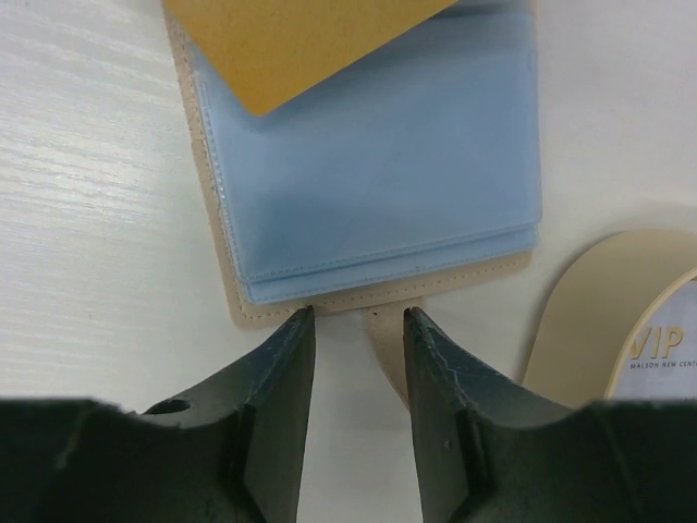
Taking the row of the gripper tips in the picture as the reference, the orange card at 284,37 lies above it.
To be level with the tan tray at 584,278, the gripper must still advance 1.5 cm.
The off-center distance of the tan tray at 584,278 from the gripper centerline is 7.7 cm right.
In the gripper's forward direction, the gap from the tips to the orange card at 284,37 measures 2.6 cm.
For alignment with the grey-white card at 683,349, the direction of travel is right.
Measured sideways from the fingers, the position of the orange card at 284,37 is 1.6 cm left.
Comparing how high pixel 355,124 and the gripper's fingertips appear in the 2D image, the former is higher.
